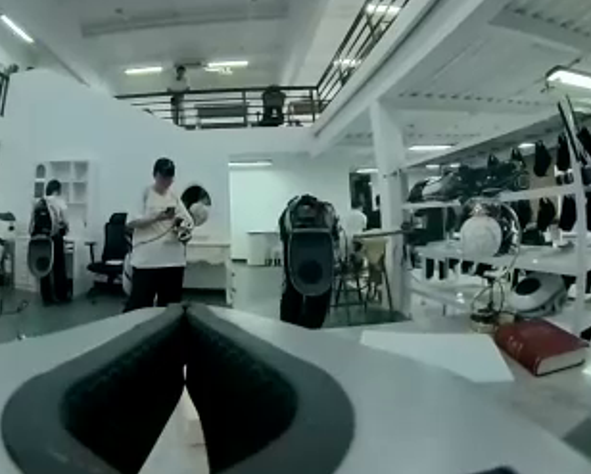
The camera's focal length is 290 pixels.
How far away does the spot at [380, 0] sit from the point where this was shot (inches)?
About 110.6in
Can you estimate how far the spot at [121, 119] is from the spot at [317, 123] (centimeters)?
About 344.3cm
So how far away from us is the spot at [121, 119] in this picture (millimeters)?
About 3356mm
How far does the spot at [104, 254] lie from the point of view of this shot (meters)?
About 3.312m
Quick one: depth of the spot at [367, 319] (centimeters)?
About 325.3cm
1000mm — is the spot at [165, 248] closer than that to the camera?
No
